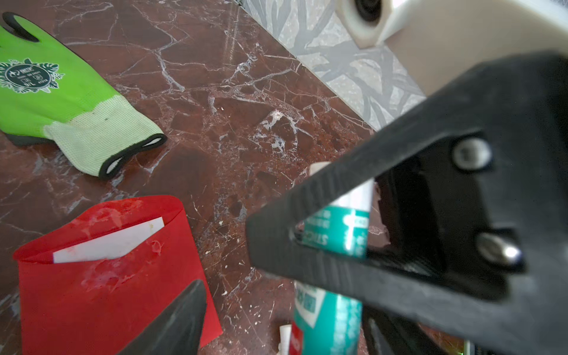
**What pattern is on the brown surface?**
Pale marble-like veins

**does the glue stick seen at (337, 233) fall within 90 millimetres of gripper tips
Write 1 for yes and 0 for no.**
1

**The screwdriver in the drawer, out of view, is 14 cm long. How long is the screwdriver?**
The screwdriver is 14 cm long.

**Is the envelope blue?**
No, the envelope is red.

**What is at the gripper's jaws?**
A teal tube with a white end is at the gripper's jaws.

